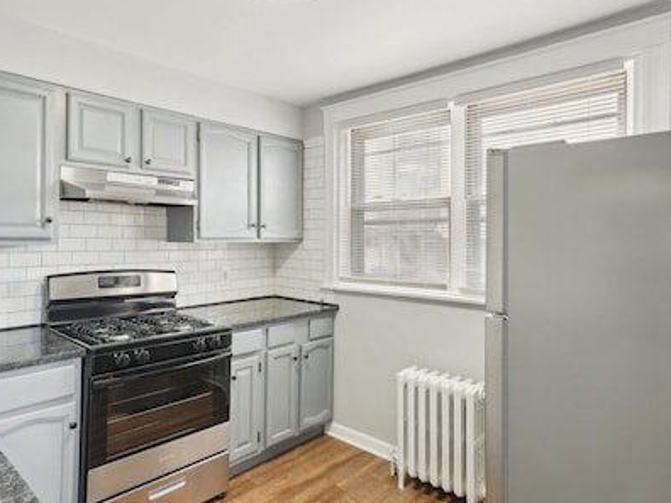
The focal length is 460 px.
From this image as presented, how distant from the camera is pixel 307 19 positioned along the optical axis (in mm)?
2220

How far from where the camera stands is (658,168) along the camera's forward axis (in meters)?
1.31

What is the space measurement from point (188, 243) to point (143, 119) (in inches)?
34.2

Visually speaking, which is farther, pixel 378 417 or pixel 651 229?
pixel 378 417

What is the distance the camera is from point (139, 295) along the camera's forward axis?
2744mm

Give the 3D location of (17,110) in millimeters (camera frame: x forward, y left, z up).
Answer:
(2006, 1520, 672)

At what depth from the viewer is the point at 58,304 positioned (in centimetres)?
236

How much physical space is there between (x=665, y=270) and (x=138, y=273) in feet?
8.31

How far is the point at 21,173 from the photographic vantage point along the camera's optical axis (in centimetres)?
203

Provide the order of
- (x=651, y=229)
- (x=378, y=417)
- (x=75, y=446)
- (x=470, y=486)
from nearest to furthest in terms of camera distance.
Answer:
1. (x=651, y=229)
2. (x=75, y=446)
3. (x=470, y=486)
4. (x=378, y=417)

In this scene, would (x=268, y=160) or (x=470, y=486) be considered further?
(x=268, y=160)

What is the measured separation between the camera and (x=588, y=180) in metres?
1.42

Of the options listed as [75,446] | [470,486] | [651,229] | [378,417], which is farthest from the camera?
[378,417]

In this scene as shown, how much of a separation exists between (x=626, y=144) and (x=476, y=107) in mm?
1624

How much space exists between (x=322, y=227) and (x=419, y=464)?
67.9 inches

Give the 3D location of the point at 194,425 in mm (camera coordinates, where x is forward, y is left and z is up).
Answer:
(2378, 762, -926)

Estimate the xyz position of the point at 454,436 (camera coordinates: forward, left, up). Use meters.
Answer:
(2.63, -0.63, -1.01)

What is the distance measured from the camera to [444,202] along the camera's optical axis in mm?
3004

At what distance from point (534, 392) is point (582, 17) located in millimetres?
1856

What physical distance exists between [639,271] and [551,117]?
156 centimetres

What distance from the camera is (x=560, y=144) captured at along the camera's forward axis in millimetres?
1486

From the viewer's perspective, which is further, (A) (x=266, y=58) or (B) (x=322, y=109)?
(B) (x=322, y=109)

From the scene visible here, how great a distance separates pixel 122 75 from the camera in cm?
250
